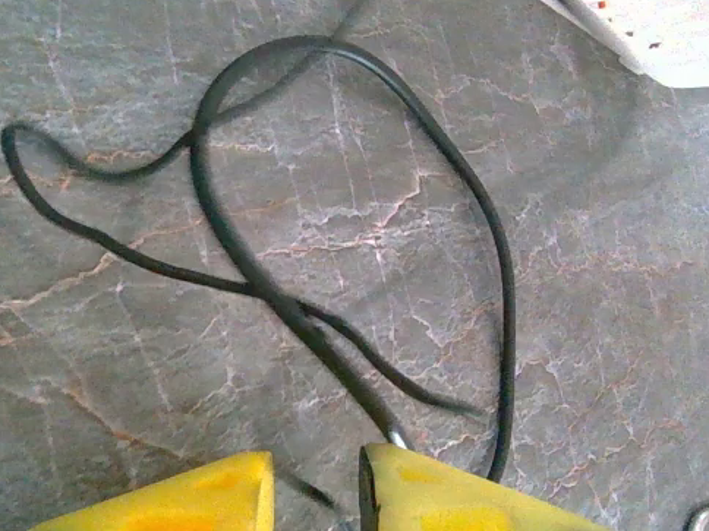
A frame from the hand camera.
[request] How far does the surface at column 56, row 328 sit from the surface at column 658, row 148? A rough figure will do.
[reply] 22 cm
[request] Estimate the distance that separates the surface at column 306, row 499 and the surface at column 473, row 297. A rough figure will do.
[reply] 7 cm
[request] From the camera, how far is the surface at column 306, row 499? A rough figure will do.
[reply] 11 cm
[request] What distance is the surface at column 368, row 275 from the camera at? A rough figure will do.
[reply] 13 cm
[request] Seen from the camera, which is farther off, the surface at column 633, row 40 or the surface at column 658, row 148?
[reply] the surface at column 658, row 148
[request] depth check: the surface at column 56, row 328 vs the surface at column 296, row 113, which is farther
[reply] the surface at column 296, row 113
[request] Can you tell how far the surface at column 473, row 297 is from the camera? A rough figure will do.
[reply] 15 cm
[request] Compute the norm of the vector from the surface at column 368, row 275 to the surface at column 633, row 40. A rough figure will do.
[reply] 12 cm
